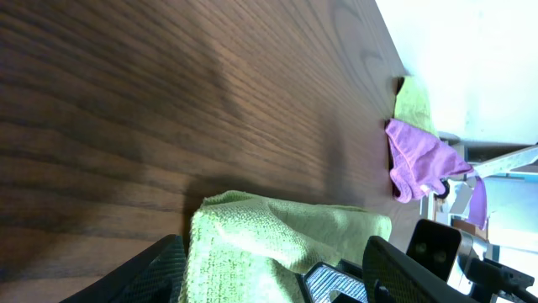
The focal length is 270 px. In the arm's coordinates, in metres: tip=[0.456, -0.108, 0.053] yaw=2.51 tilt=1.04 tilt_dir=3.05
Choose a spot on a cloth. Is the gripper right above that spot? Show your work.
Cloth: at (262, 236)
Going straight down, the gripper lands at: (161, 221)
Error right in the picture: about 0.040 m
Error up in the picture: about -0.012 m
Picture right, in the arm's axes = (cos(yaw), sin(yaw)) = (cos(2.51), sin(2.51)) = (-0.807, 0.590)
Picture up, in the arm's axes = (-sin(yaw), cos(yaw)) = (-0.590, -0.807)
Move = error right * picture right + error up * picture up = 0.040 * (-0.807, 0.590) + (-0.012) * (-0.590, -0.807) = (-0.025, 0.033) m
Target = tip + move = (0.456, -0.108) + (-0.025, 0.033) = (0.431, -0.075) m
Distance to move = sqrt((-0.025)^2 + 0.033^2) = 0.041 m
Lined up (within 0.02 m)? 0.041 >= 0.02, so no
